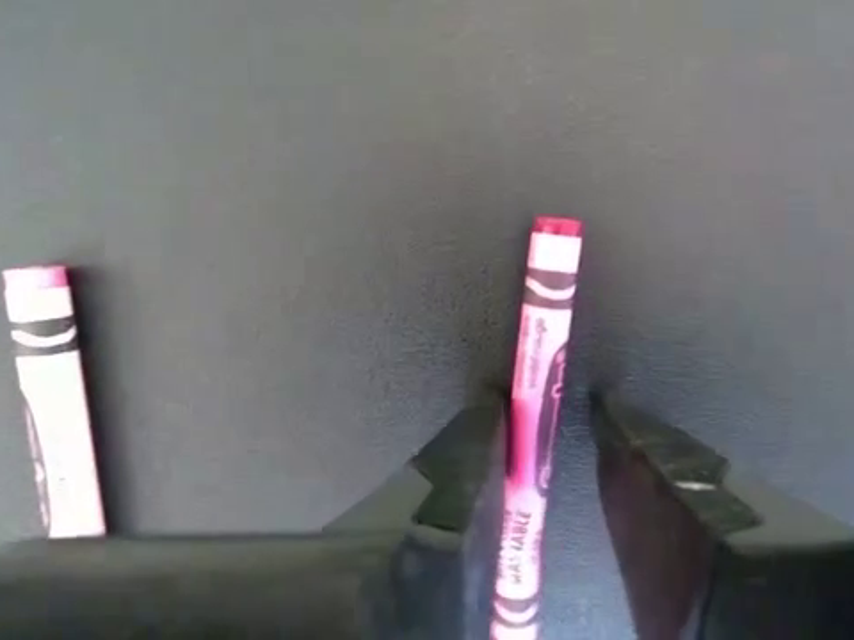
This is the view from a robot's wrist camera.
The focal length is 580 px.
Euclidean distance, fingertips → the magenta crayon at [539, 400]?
0.7 in

